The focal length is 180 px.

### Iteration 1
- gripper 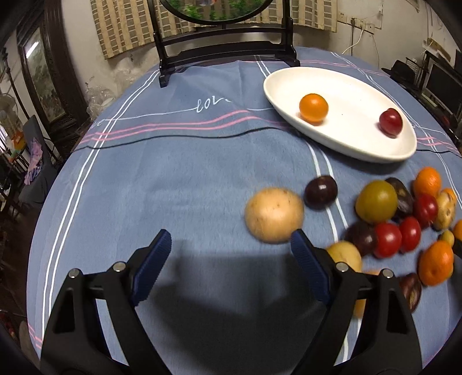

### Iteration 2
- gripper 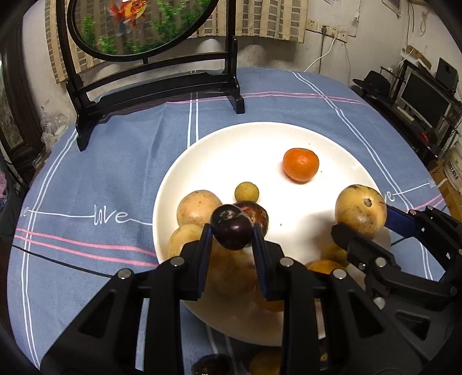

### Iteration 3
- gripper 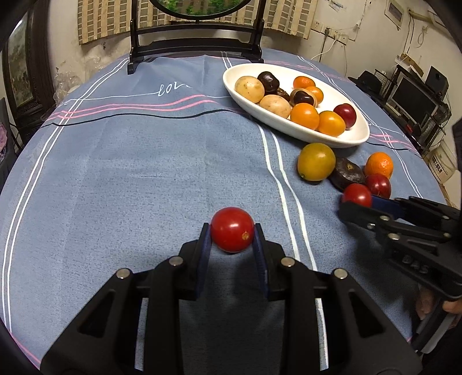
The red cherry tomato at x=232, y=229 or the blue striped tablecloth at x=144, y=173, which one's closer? the red cherry tomato
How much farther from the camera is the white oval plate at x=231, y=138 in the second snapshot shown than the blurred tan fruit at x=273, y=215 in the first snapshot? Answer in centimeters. 10.8 centimeters
